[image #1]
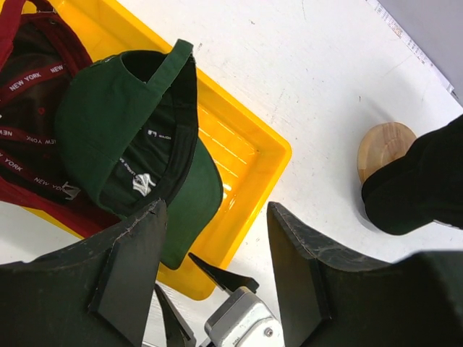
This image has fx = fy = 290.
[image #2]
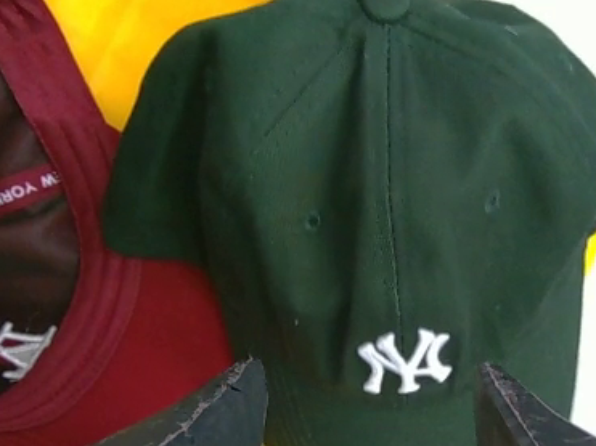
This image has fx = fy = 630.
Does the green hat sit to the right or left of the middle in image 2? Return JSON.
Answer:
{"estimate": "right"}
